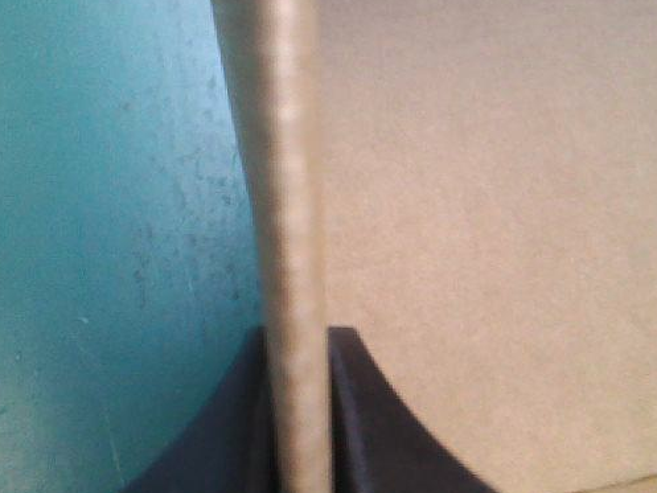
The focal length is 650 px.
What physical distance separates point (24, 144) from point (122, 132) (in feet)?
0.132

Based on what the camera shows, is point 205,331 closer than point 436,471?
No

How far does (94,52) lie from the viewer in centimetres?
28.1

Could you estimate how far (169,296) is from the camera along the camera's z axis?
0.901 feet

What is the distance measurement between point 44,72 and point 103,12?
0.037 meters

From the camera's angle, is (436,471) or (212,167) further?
(212,167)

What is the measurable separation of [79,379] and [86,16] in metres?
0.157

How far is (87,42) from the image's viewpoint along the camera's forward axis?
0.281 metres

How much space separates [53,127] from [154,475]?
23.7 cm

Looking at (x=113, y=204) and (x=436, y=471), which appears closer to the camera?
(x=436, y=471)

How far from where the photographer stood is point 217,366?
27.7 centimetres

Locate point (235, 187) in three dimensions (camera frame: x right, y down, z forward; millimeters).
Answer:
(-41, -26, 286)

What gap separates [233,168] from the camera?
0.287 m

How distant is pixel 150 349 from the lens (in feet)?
0.892

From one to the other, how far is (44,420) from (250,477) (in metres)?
0.220

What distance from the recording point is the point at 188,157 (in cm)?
28.3

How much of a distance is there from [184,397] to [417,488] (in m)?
0.216

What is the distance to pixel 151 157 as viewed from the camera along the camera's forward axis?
28.0 cm

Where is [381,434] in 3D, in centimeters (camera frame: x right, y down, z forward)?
(0.6, 2.3, 8.3)

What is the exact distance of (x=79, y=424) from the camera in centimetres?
26.4

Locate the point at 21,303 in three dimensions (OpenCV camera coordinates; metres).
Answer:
(-0.124, 0.023, 0.265)
